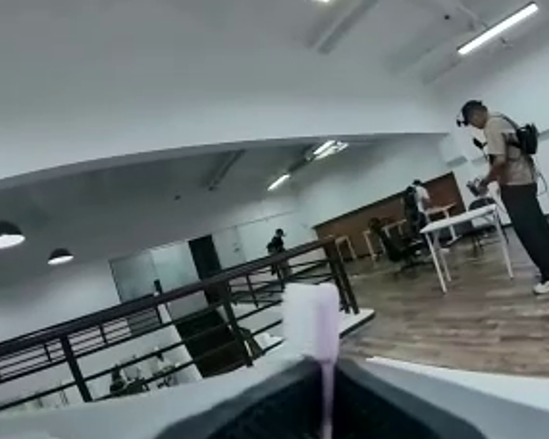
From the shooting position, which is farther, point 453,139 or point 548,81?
point 453,139

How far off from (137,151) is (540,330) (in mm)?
3284

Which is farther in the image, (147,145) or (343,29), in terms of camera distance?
(343,29)

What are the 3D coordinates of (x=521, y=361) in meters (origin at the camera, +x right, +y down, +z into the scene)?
(1.355, 0.830, 1.188)

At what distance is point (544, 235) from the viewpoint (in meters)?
1.706

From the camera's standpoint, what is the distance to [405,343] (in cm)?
208.7

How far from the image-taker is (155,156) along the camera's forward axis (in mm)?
2551

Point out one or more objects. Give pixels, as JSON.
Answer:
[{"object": "toothbrush", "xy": [313, 324]}]

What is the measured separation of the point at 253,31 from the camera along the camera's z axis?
3.105m

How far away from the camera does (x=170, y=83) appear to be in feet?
8.572

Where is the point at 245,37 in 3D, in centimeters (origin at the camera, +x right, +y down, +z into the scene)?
(-39.2, -207.5, 305.2)

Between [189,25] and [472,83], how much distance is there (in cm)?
457.2

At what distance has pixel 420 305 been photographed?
8.904ft

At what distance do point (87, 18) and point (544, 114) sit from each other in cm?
606.7

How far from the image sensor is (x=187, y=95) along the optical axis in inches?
104.99

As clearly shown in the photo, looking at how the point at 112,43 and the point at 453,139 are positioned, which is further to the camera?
the point at 453,139

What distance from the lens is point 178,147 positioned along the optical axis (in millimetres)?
2534

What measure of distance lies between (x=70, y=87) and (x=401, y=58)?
4413mm
